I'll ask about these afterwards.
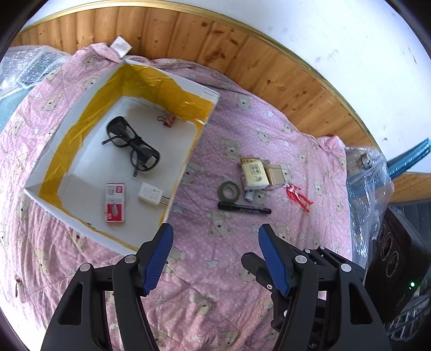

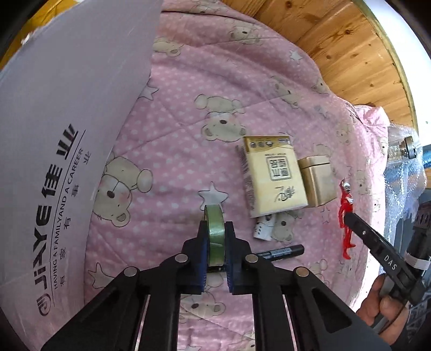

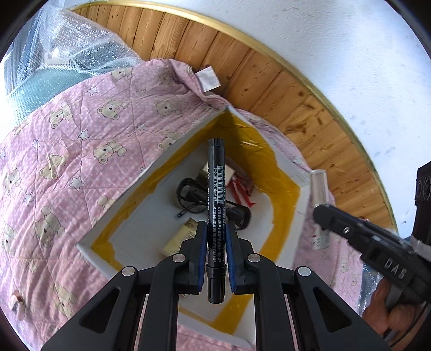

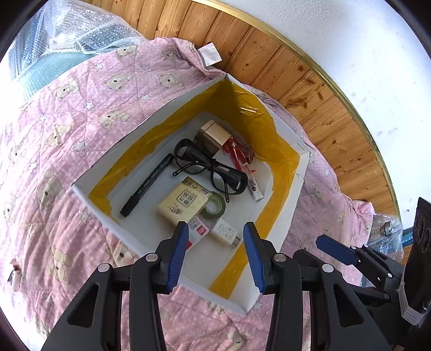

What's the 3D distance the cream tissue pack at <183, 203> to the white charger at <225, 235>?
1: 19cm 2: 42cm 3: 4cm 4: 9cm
4
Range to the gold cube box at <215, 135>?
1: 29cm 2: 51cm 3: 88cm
1
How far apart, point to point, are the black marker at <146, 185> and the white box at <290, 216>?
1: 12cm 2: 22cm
2
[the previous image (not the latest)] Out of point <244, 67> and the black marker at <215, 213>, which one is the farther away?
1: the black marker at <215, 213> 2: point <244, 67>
2
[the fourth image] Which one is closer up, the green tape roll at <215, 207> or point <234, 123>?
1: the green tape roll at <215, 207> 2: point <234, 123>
1
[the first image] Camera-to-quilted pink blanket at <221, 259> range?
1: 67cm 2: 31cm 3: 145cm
2
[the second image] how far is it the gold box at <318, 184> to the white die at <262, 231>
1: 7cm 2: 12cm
1
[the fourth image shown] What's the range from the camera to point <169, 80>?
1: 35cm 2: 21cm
1
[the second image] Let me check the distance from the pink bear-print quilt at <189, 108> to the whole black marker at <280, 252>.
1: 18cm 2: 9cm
1
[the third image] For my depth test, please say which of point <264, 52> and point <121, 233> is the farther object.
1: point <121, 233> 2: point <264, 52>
2
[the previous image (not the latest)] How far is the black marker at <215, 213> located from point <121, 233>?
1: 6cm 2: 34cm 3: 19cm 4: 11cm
3
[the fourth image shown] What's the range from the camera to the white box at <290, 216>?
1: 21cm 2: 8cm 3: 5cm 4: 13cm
1
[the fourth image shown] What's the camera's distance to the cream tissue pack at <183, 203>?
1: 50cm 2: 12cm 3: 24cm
3
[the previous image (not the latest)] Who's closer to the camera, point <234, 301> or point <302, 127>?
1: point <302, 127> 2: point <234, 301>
2
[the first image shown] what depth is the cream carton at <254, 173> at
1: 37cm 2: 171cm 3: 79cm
1
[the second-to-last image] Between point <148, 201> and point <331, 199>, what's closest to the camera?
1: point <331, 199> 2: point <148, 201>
2
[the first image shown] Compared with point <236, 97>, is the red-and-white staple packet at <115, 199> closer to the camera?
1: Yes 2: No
1
